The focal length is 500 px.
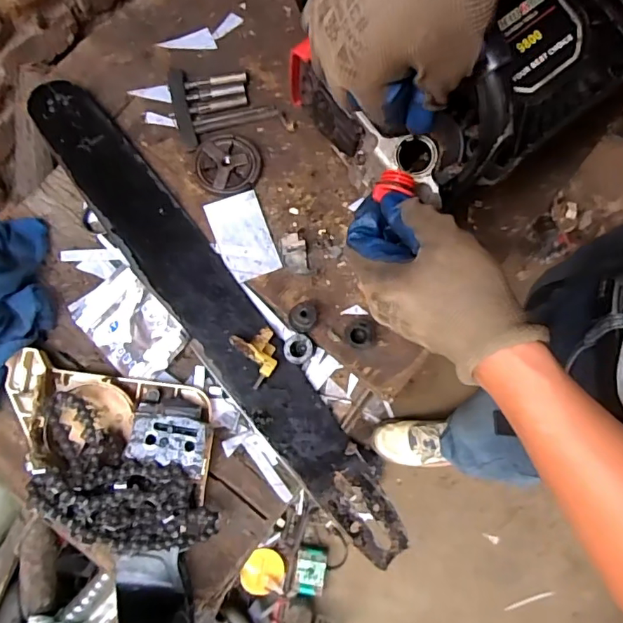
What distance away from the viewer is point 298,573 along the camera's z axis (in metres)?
1.128

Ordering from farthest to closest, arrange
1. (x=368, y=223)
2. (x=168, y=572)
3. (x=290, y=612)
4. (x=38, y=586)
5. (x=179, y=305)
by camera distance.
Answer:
(x=290, y=612), (x=38, y=586), (x=179, y=305), (x=168, y=572), (x=368, y=223)

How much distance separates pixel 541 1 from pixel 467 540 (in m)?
1.147

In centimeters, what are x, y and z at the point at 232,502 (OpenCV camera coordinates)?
(-6.7, 16.2, 42.6)

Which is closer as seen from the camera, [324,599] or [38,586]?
[38,586]

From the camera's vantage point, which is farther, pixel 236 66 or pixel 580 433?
pixel 236 66

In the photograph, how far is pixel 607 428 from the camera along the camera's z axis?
10.92 inches

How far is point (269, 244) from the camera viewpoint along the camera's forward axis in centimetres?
47.5

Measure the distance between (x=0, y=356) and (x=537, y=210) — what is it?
0.499m

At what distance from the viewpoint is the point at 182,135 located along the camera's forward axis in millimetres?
502

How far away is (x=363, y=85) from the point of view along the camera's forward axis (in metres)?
0.250

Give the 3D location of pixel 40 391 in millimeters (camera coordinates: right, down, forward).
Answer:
(-225, 67, 416)

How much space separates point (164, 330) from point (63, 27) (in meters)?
0.503

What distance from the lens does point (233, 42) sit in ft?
1.748

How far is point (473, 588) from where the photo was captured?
113.6cm

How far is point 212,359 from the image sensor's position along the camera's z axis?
0.442 m

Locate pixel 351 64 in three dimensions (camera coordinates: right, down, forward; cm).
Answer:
(1.9, -11.9, 24.2)

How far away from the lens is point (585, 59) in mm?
321

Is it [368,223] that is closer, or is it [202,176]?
[368,223]

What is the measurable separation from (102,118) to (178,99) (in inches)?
3.01

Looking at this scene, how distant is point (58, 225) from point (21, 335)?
119 mm

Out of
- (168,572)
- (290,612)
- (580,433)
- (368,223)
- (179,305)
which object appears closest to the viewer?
(580,433)

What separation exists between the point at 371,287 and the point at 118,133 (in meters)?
0.324
